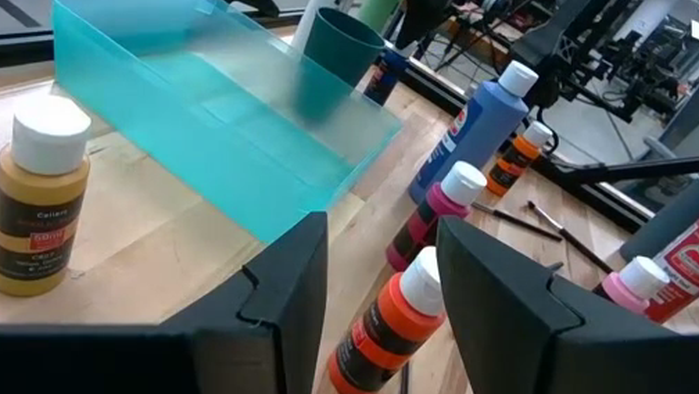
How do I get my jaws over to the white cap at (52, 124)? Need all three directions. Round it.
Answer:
Left 13 cm, up 1 cm, forward 8 cm.
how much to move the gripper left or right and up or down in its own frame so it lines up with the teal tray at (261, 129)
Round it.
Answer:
Left 9 cm, down 7 cm.
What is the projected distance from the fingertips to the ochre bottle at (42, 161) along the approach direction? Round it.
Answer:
Approximately 8 cm.
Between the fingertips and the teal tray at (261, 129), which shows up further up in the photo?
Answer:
The teal tray at (261, 129).
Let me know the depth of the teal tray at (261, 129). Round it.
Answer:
Approximately 46 cm.
